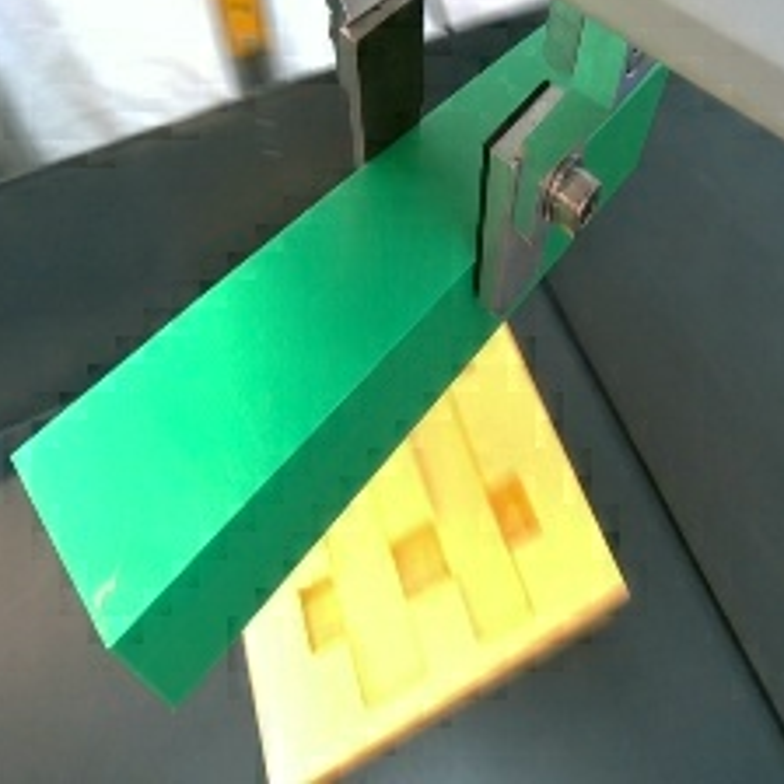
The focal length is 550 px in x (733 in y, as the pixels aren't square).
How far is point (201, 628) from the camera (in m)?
0.113
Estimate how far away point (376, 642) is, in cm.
33.9
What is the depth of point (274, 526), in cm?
11.9
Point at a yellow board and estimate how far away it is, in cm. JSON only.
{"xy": [477, 547], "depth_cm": 36.3}
